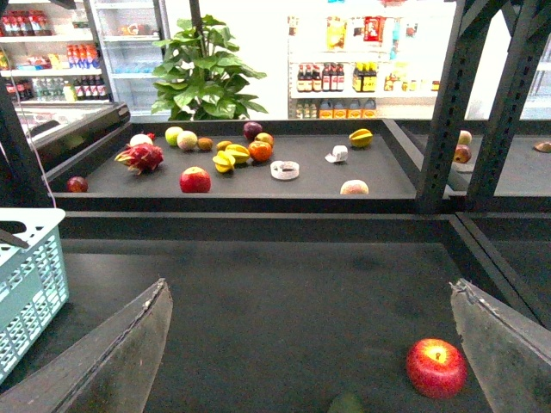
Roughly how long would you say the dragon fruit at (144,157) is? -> About 13.6cm
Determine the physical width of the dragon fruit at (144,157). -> About 8.8cm
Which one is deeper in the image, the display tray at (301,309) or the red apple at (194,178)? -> The red apple
